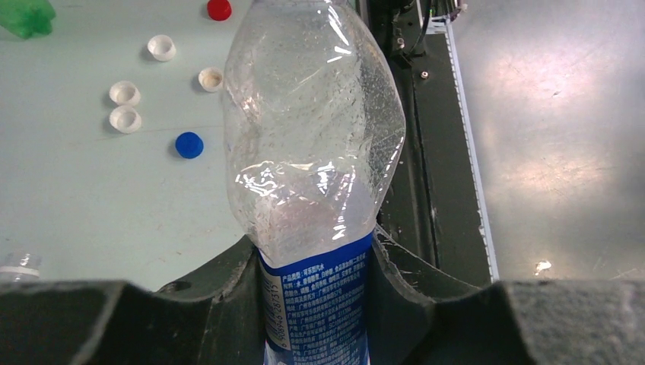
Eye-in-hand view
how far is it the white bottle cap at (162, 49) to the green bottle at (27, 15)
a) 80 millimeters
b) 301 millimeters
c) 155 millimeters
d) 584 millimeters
c
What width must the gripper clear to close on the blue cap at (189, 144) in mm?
31 millimeters
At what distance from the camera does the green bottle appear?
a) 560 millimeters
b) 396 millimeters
b
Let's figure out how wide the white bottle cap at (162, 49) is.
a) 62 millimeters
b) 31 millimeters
b
